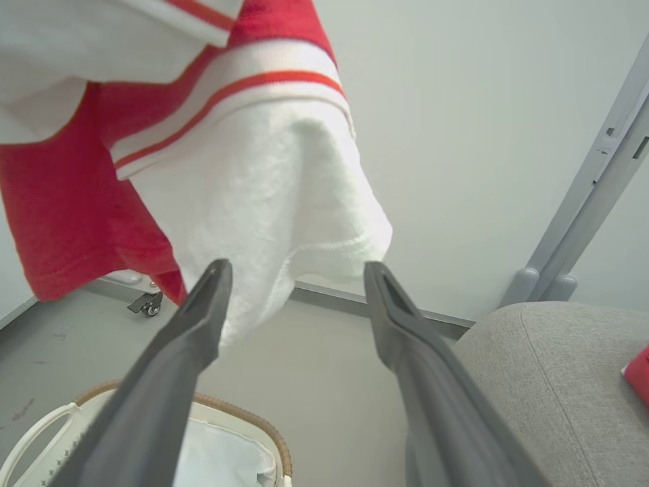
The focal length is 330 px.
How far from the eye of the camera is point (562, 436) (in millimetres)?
279

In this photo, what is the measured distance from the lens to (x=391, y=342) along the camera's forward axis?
0.086 meters

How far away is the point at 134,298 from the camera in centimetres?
73.6

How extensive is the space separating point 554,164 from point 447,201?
0.549 ft

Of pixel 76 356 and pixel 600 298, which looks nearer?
pixel 76 356

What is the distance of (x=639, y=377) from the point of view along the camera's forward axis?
281 mm

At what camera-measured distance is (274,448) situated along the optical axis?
0.396 meters

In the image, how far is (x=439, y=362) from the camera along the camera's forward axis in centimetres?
7.4

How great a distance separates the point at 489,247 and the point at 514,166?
15.5 centimetres

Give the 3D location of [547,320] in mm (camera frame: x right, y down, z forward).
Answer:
(240, 84, 382)

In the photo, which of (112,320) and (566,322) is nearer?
(566,322)

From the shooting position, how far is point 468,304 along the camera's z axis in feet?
2.391

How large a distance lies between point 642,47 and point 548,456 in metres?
0.555

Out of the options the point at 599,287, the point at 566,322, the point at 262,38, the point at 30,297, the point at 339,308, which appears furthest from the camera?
the point at 339,308

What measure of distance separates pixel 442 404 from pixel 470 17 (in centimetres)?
57.7

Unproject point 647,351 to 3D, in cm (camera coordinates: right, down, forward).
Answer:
(25.5, 8.5, 27.7)

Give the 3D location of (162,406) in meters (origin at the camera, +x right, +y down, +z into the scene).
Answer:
(-0.032, 0.032, 0.061)

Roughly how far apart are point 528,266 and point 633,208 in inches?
7.12

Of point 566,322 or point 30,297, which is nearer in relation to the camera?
point 566,322

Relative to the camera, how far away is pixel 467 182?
60.4cm

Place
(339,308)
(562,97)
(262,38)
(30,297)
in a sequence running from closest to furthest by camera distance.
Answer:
1. (262,38)
2. (562,97)
3. (30,297)
4. (339,308)

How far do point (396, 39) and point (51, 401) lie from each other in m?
0.825

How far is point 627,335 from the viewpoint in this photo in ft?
1.152
